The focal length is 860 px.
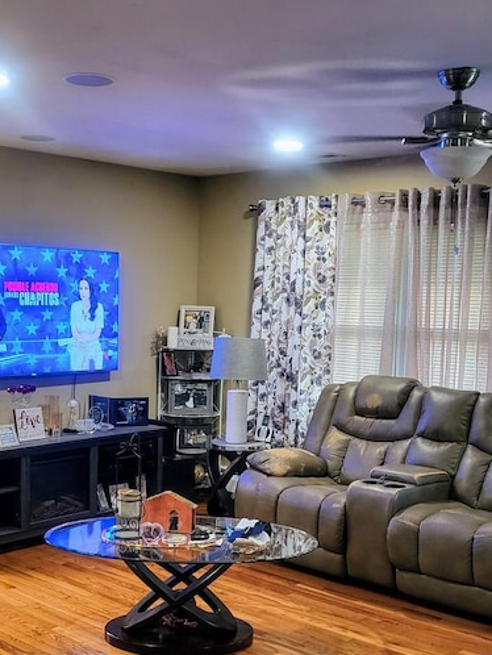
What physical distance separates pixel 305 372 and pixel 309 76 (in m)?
2.69

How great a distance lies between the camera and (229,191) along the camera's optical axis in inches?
264

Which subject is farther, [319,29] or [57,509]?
[57,509]

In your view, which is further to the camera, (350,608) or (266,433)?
(266,433)

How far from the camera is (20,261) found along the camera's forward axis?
549 centimetres

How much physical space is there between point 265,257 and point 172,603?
3244 millimetres

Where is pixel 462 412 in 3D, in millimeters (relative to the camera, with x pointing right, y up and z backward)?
(1223, -484, -4917)

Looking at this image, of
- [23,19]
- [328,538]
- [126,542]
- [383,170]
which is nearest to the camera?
[23,19]

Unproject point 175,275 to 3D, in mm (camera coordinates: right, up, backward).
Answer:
(-552, 401, -6769)

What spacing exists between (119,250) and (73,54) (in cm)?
291

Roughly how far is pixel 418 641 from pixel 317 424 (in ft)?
6.18

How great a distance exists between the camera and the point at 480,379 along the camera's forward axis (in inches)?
207

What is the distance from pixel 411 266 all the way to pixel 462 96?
1.64 m

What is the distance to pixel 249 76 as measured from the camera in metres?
3.79

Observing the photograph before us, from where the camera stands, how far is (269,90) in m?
4.00

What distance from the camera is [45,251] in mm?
5647

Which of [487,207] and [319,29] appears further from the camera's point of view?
[487,207]

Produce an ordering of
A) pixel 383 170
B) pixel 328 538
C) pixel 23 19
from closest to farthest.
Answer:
1. pixel 23 19
2. pixel 328 538
3. pixel 383 170

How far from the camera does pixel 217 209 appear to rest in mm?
6800

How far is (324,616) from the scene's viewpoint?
412 centimetres

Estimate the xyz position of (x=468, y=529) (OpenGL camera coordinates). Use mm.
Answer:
(1079, -979, -4159)

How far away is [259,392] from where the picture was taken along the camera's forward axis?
6.35 metres

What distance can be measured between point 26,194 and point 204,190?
1.65 m
